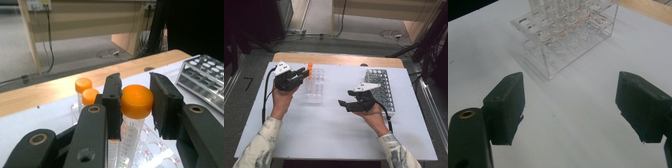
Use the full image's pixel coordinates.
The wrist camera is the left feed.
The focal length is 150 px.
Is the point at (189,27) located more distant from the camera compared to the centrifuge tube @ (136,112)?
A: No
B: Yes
B
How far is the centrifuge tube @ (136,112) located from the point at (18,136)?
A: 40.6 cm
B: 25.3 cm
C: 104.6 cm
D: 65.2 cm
B
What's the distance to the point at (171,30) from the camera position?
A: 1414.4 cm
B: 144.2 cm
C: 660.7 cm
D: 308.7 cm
B
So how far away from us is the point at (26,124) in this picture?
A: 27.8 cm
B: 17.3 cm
A
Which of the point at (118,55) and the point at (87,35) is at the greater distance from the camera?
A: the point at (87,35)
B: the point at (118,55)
B
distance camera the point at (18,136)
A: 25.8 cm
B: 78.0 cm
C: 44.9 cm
A
